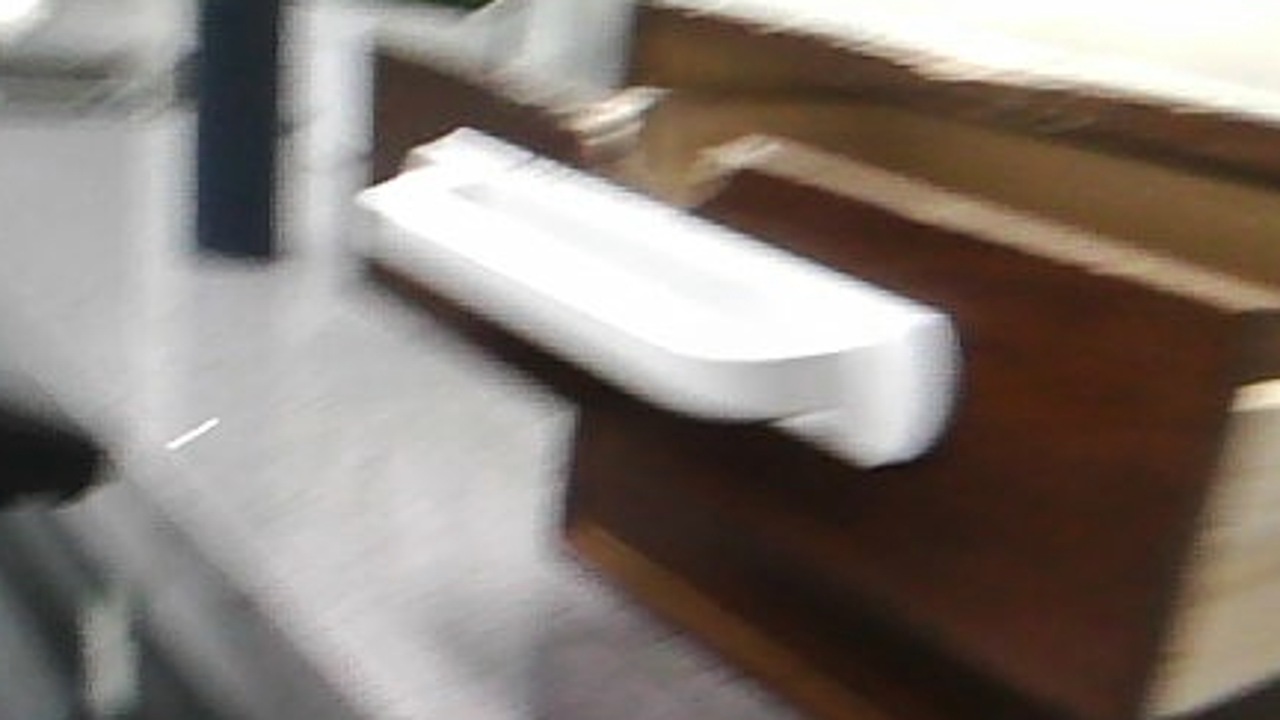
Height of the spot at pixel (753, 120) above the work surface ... 7 in.
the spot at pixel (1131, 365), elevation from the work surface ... 7 in.
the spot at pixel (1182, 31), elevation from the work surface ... 9 in.
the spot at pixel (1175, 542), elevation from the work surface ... 6 in.
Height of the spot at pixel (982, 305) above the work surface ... 7 in.
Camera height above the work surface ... 9 in.
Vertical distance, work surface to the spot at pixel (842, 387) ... 6 in.
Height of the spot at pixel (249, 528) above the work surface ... 0 in.
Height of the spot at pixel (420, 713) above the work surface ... 0 in.
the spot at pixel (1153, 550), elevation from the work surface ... 6 in.
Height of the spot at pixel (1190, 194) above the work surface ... 7 in.
